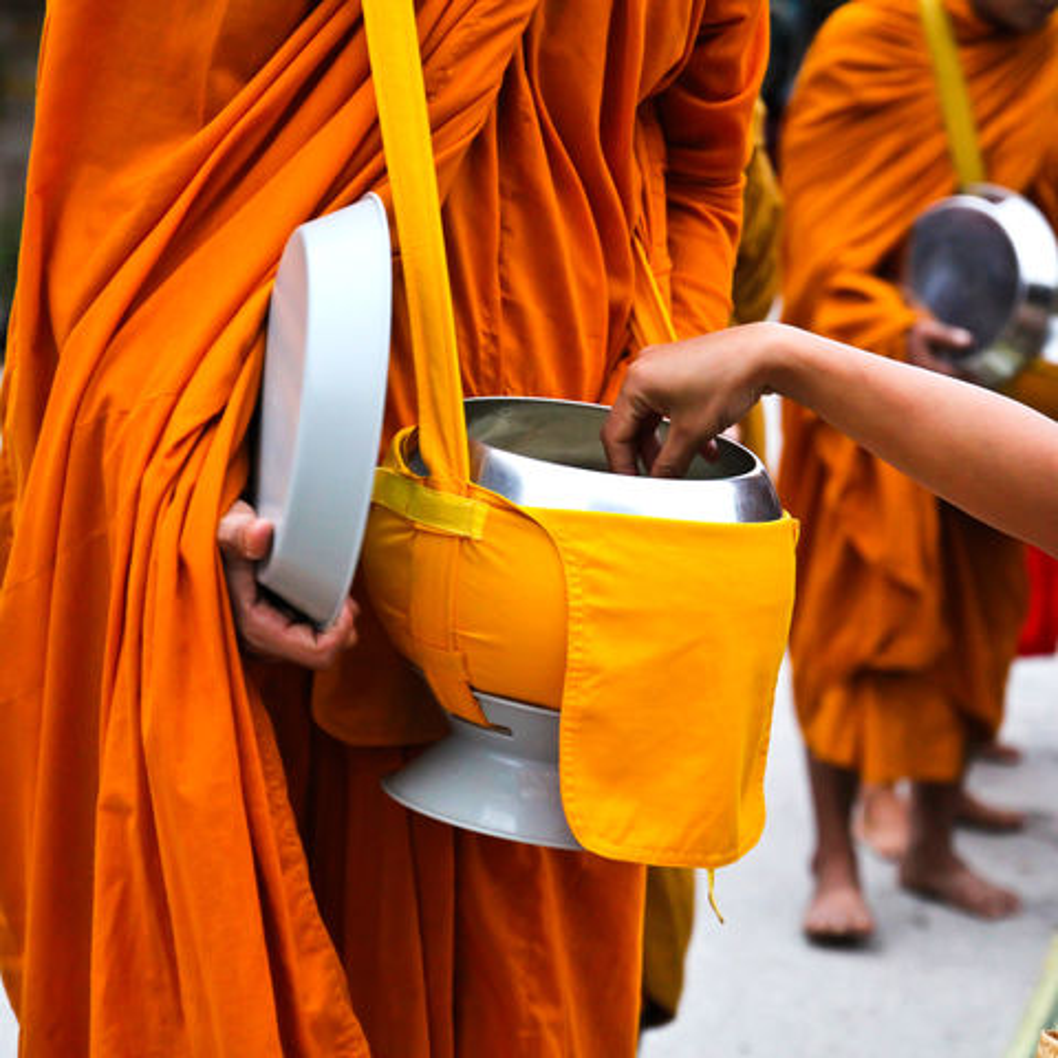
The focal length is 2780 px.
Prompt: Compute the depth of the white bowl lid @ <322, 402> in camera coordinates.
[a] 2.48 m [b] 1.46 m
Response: b

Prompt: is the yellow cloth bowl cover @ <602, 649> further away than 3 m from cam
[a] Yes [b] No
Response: b

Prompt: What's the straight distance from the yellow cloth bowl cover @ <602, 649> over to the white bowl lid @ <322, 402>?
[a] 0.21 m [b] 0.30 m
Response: a

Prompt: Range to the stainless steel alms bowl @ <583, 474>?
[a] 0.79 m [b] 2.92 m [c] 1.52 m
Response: c

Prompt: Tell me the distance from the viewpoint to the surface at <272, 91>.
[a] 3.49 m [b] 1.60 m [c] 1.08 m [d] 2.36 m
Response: b

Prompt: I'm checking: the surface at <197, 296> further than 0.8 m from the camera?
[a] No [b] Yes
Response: b

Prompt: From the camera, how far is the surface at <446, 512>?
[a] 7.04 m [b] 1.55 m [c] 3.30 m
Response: b

